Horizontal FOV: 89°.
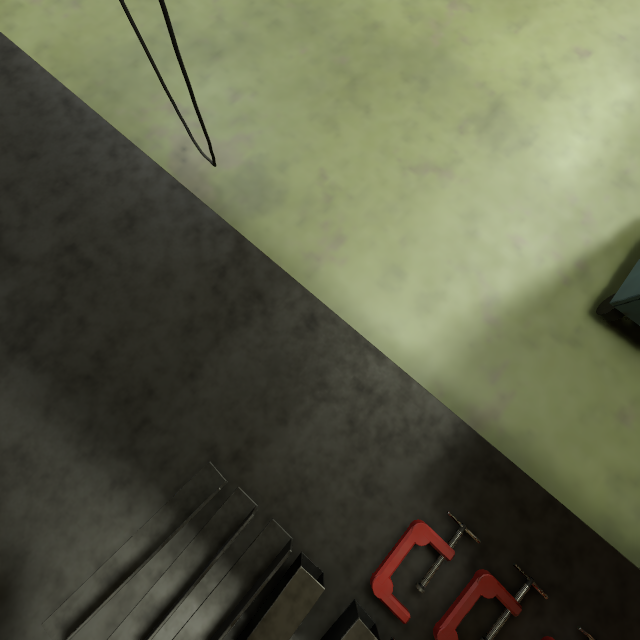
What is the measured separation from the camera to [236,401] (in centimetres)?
61.2

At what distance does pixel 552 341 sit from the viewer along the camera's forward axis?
0.862 metres

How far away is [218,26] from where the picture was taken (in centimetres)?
107.2

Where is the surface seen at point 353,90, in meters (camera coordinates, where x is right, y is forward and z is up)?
(0.106, 1.028, 0.729)

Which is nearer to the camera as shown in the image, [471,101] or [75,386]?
[75,386]

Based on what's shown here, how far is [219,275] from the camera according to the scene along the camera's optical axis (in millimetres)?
667

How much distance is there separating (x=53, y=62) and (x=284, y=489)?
1428mm

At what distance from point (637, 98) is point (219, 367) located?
5.027ft

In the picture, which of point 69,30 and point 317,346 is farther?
point 69,30

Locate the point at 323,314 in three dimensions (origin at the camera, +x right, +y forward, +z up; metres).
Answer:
(0.007, 0.655, 0.011)

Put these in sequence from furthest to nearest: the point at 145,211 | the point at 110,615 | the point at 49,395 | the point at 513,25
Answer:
the point at 513,25 > the point at 145,211 > the point at 49,395 > the point at 110,615

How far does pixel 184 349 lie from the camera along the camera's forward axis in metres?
0.631

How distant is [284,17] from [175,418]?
4.277 ft

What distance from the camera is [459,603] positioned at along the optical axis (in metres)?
0.535

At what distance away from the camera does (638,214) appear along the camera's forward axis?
95.6 centimetres

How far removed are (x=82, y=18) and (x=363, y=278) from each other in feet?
4.160

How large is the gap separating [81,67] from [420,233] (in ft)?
3.862

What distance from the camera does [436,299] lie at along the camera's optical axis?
2.884 ft

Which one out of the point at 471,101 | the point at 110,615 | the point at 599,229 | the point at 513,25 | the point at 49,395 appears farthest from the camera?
the point at 513,25

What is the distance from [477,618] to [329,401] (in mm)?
431

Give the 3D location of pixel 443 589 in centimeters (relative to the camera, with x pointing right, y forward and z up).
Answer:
(21.0, 55.2, -45.9)

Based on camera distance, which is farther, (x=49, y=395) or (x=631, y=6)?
(x=631, y=6)

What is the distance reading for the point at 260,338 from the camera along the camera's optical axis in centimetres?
64.0
